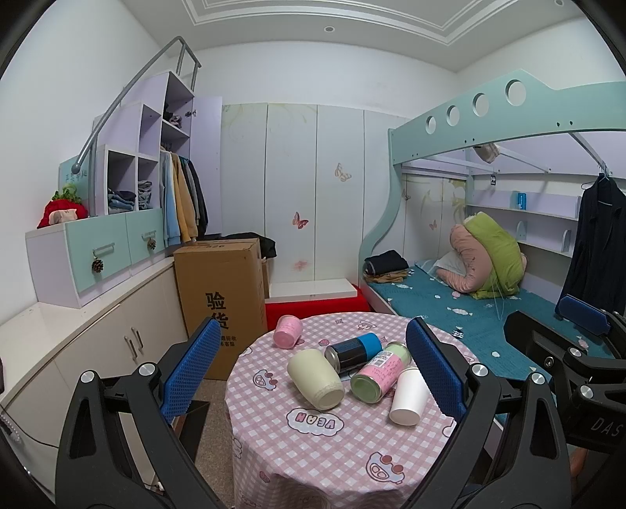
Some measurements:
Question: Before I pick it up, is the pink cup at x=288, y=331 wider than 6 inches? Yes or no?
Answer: No.

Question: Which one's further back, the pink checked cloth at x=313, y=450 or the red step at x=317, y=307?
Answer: The red step.

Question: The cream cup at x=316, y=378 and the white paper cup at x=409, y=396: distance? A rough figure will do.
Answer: Roughly 6 inches.

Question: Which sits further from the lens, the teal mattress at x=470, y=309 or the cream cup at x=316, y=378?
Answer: The teal mattress.

